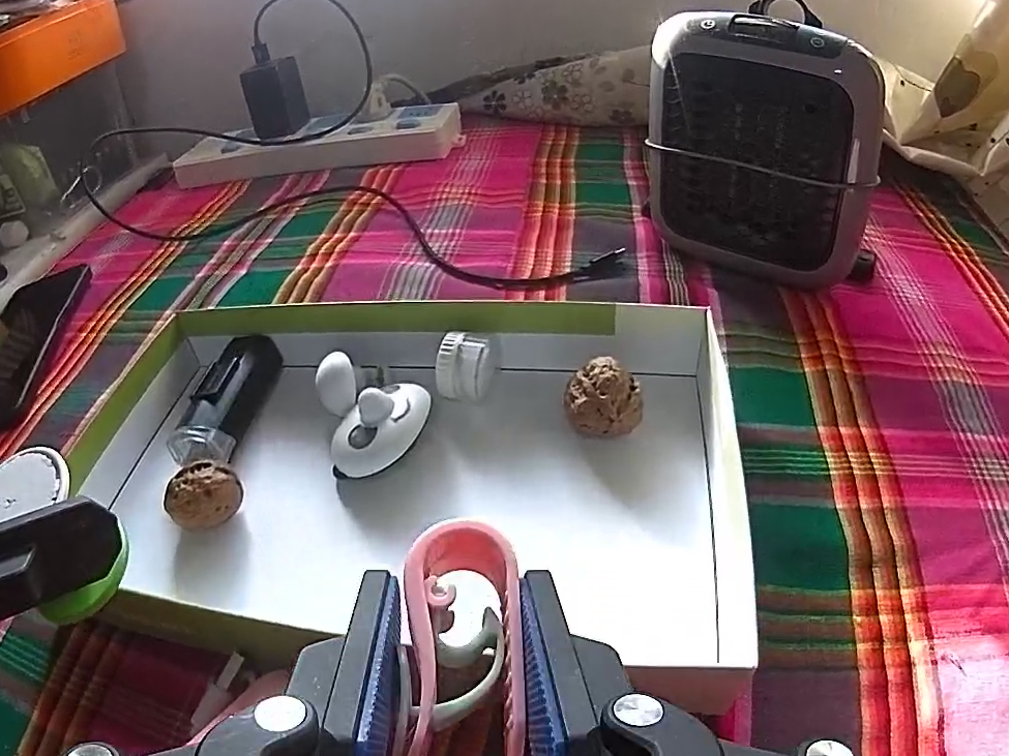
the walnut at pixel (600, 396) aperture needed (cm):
2.7
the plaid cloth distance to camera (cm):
15.5
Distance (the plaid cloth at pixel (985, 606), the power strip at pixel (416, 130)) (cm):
46.0
